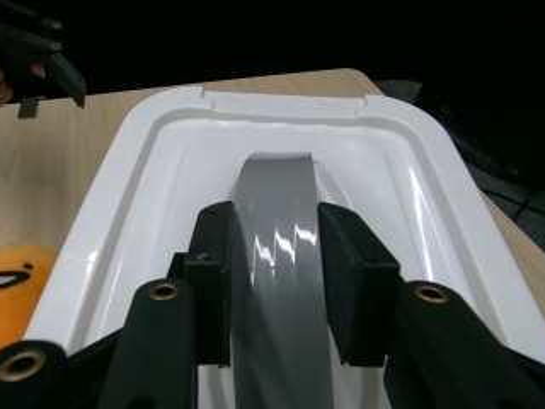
Question: Give me the range from the camera to pixel (542,193). Roughly is fine.
Answer: 1.60m

Question: What's the distance to pixel (4,282) from the camera position? Roughly is fine.
Answer: 0.20m

Question: Taking depth into account, what's the distance between pixel (261,293) and pixel (4,282)? Roughly is fine.
Answer: 0.19m

Question: Let me know the depth of pixel (142,161). Roughly is fine.
Answer: 0.17m

Question: How far is pixel (363,236) from me, looking through this camera? Roughly is fine.
Answer: 0.09m

Question: Depth reading at pixel (261,293)? Roughly is fine.
Answer: 0.09m

Question: Can you measure pixel (363,236) to pixel (542,193)? Roughly is fine.
Answer: 1.85m

